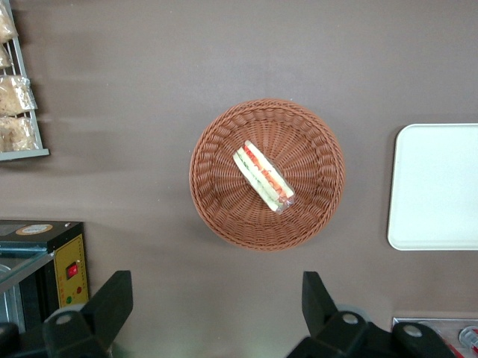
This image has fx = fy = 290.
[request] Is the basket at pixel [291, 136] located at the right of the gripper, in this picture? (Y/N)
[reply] Y
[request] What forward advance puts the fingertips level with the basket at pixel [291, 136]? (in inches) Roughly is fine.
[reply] 17 in.
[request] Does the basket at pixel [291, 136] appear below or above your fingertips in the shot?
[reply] Above.
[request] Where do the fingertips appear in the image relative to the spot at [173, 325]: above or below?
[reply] Above.
